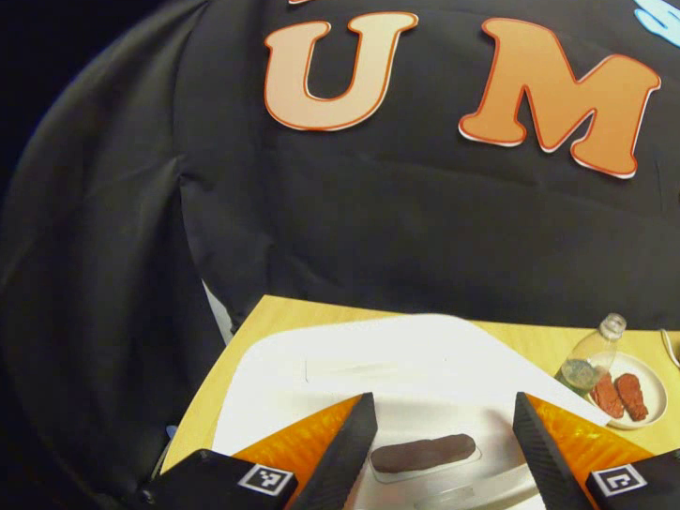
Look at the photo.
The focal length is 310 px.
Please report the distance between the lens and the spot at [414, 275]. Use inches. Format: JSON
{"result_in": 24.2}
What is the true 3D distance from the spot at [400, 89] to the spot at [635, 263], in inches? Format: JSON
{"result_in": 24.5}
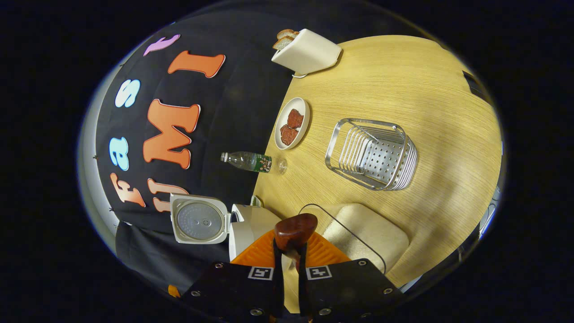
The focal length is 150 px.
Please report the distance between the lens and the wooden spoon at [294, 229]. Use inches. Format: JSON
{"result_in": 3.3}
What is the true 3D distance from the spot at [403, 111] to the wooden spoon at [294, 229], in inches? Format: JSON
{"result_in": 10.1}
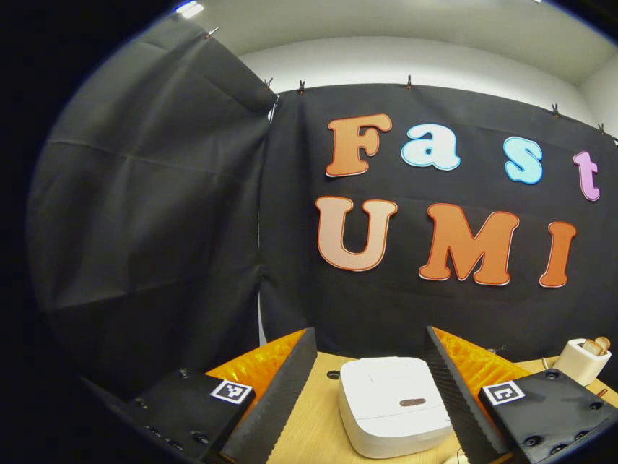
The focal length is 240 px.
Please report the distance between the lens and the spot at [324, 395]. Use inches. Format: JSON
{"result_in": 20.6}
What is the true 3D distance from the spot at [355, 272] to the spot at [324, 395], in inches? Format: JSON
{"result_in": 20.4}
